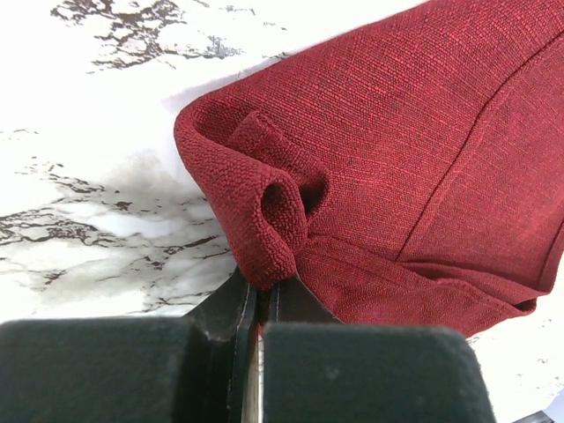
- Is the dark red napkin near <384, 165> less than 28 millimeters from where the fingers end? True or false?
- false
